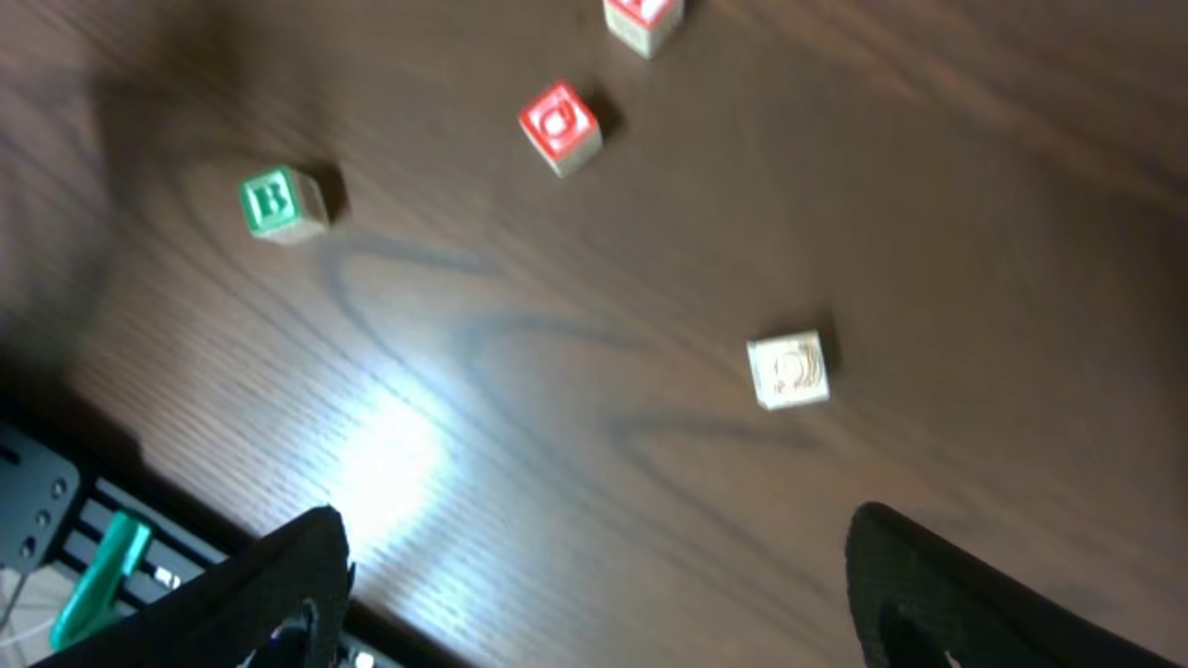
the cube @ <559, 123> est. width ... 0.032 m
